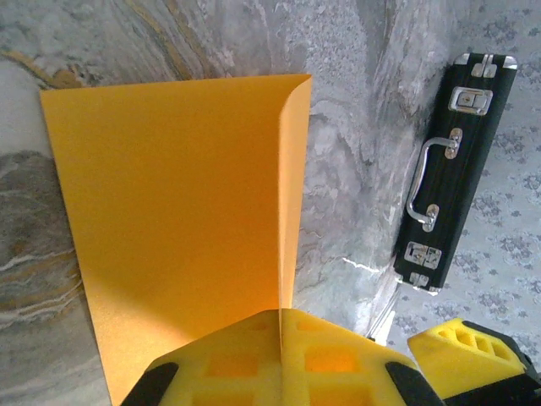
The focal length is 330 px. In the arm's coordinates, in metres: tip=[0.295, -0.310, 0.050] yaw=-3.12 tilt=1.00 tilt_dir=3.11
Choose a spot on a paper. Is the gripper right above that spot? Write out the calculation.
Paper: pixel (181, 173)
Going straight down, the gripper lands at: (189, 281)
Gap right in the image ≈ -0.009 m
Gap up in the image ≈ 0.045 m
Image right, in the arm's axes = (cos(yaw), sin(yaw)) = (cos(-3.12), sin(-3.12)) = (-1.000, -0.022)
Image up, in the arm's axes = (-sin(yaw), cos(yaw)) = (0.022, -1.000)
Move = gap right · image right + gap up · image up = -0.009 · (-1.000, -0.022) + 0.045 · (0.022, -1.000) = (0.010, -0.045) m
New position = tip + move = (0.295, -0.310) + (0.010, -0.045) = (0.305, -0.355) m
Distance to move = √(0.010² + (-0.045)²) = 0.046 m
Lined up (within 0.02 m)? 0.046 ≥ 0.02, so no
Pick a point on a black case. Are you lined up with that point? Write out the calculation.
Black case: pixel (476, 84)
Going straight down, the gripper lands at: (189, 281)
Gap right in the image ≈ 0.395 m
Gap up in the image ≈ 0.015 m
Image right, in the arm's axes = (cos(yaw), sin(yaw)) = (cos(-3.12), sin(-3.12)) = (-1.000, -0.022)
Image up, in the arm's axes = (-sin(yaw), cos(yaw)) = (0.022, -1.000)
Move = gap right · image right + gap up · image up = 0.395 · (-1.000, -0.022) + 0.015 · (0.022, -1.000) = (-0.395, -0.024) m
New position = tip + move = (0.295, -0.310) + (-0.395, -0.024) = (-0.100, -0.334) m
Distance to move = √((-0.395)² + (-0.024)²) = 0.396 m
Lined up (within 0.02 m)? 0.396 ≥ 0.02, so no
